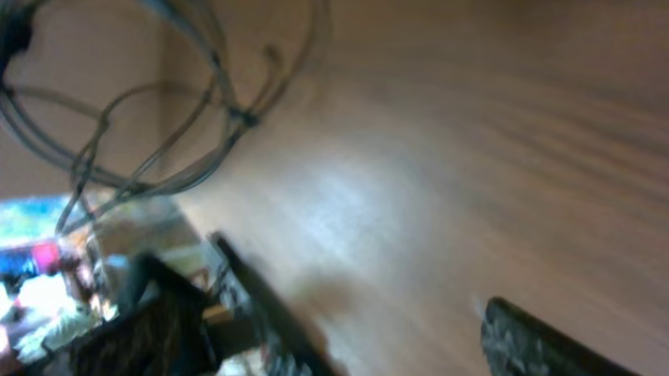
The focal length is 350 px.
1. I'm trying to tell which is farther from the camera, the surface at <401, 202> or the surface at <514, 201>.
the surface at <401, 202>
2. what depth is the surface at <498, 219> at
24.1 cm
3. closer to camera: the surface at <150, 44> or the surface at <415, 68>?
the surface at <415, 68>
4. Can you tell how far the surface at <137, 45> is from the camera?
73.8 cm
